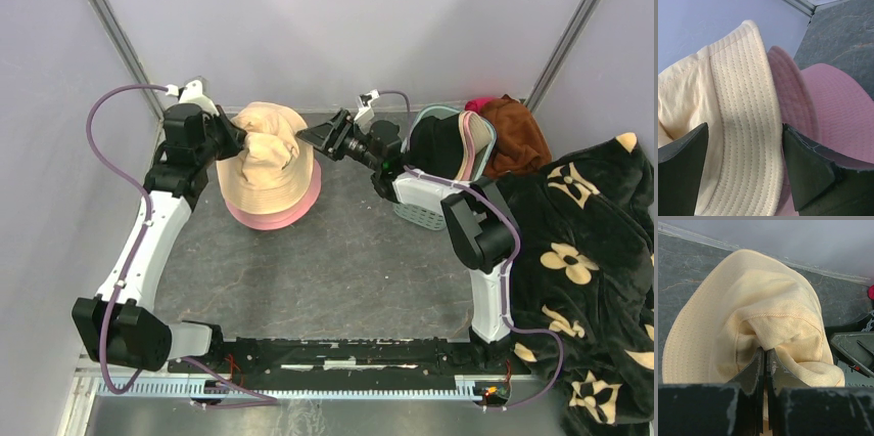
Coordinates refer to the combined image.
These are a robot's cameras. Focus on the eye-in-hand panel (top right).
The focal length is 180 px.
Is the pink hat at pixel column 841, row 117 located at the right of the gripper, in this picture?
yep
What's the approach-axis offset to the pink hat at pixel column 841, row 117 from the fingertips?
2.2 cm from the fingertips.
